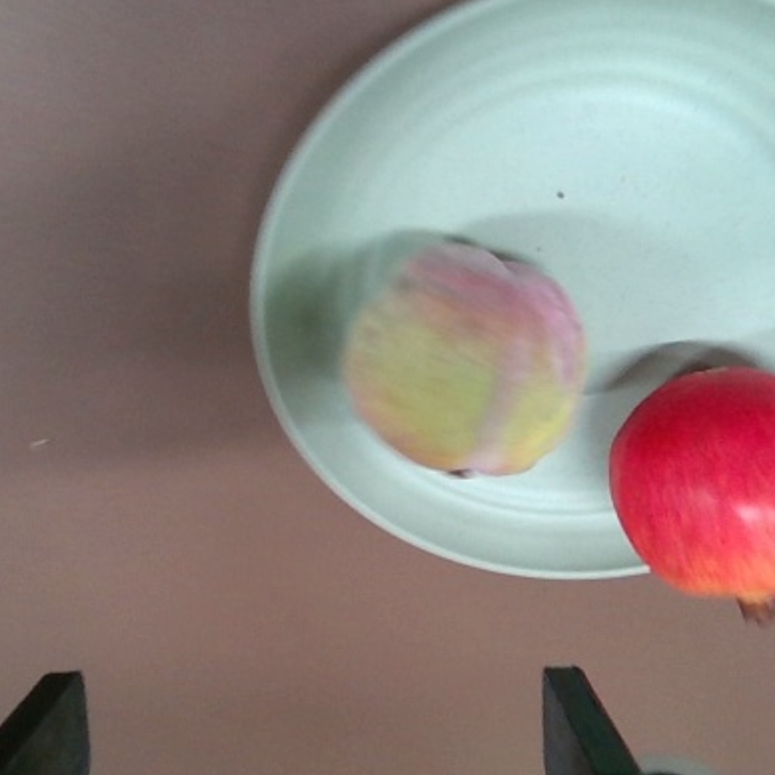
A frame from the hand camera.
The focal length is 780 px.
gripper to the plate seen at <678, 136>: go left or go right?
right
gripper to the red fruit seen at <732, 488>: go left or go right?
right
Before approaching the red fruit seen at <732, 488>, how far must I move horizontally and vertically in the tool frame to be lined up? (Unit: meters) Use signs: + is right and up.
(0.125, 0.023)
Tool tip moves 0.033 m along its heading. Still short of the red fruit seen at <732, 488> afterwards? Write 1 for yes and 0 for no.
1
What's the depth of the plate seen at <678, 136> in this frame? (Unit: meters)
0.243
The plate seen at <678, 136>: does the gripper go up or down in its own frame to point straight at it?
up
